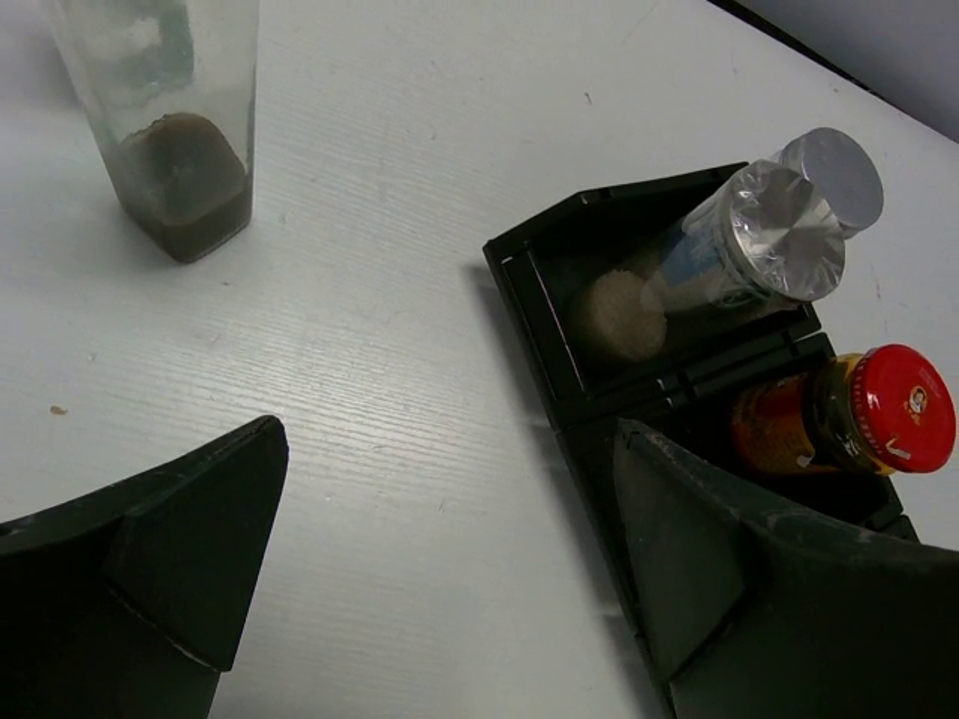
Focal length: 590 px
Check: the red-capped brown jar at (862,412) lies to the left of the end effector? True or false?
false
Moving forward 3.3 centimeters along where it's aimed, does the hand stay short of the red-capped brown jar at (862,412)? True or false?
true
